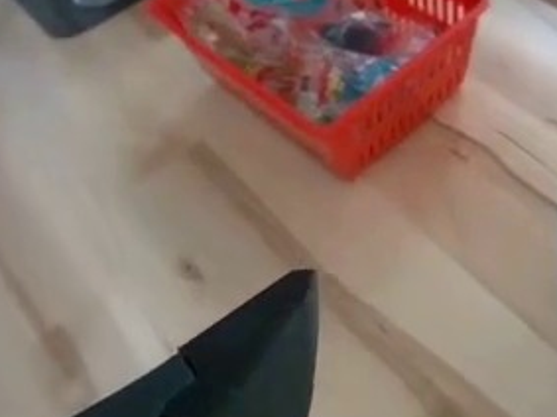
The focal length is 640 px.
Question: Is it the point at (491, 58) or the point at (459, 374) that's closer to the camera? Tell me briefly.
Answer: The point at (459, 374) is nearer.

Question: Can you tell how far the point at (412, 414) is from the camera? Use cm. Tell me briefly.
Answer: I'd say 25.1cm.

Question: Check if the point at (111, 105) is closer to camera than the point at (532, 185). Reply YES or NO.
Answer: NO

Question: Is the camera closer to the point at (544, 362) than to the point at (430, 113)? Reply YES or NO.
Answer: YES

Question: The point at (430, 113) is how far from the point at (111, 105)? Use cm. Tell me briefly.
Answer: Looks like 19.5cm.

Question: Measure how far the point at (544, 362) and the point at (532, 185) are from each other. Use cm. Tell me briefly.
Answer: Roughly 8.8cm in a straight line.

